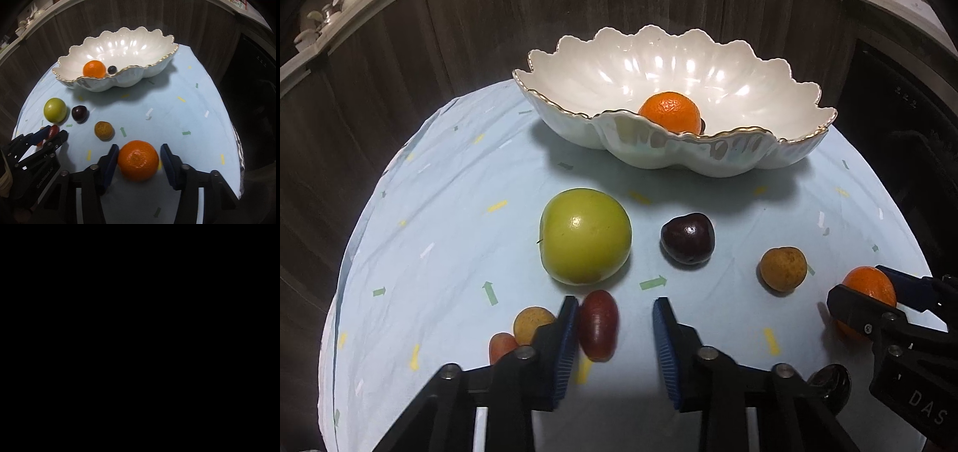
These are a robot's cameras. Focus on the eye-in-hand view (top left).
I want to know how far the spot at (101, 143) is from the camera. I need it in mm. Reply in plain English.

In this image, the depth of the spot at (101, 143) is roughly 142 millimeters.

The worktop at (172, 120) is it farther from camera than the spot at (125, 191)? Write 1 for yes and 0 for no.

1

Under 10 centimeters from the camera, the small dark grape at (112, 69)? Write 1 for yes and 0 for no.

0

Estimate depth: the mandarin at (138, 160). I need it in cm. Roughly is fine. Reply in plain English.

From the viewpoint of this photo, the mandarin at (138, 160) is 10 centimeters away.

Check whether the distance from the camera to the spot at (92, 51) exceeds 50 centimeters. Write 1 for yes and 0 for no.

0

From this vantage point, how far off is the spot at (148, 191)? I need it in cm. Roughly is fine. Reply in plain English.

The camera is separated from the spot at (148, 191) by 11 centimeters.

